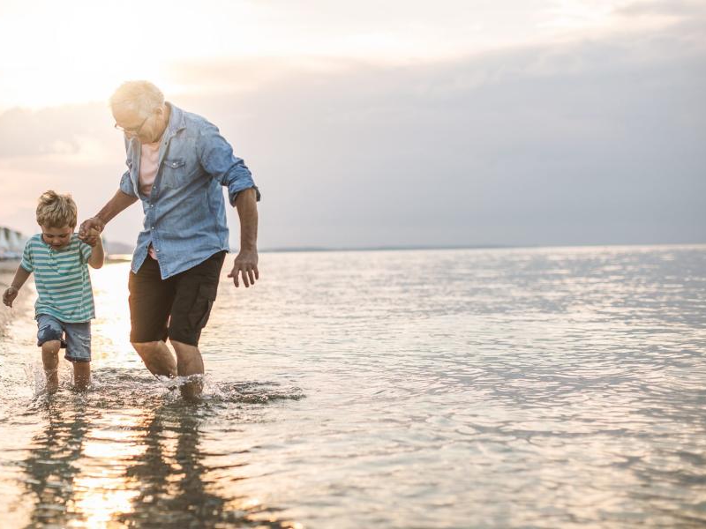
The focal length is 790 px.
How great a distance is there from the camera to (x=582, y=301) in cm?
1865

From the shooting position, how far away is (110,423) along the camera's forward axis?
16.4 feet

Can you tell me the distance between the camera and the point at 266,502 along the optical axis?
3.41 meters

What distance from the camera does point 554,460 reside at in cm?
405

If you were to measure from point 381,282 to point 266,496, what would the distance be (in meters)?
31.6

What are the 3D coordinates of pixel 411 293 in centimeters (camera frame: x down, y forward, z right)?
(88, 2429, 180)

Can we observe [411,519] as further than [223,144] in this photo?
No

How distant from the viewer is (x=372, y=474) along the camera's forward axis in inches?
150

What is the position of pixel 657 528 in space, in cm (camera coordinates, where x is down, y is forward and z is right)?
(102, 307, 117)

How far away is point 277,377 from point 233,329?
5608mm

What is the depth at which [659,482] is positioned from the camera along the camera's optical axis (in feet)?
12.0

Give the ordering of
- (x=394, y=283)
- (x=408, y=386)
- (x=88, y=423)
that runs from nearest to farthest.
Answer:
(x=88, y=423)
(x=408, y=386)
(x=394, y=283)

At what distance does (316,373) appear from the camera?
25.1ft

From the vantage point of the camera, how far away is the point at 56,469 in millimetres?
3868

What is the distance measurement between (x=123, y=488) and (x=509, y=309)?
13.7m

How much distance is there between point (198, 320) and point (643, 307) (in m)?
13.2

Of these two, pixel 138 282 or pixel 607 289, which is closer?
pixel 138 282

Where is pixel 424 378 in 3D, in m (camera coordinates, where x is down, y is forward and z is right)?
(1.03, 7.14, 0.65)

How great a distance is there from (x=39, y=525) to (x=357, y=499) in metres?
1.31

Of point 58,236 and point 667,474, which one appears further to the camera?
point 58,236

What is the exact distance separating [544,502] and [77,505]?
1.99m

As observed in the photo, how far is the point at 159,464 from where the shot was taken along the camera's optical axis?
402 cm

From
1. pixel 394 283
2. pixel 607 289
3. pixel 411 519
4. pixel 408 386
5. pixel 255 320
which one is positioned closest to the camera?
pixel 411 519
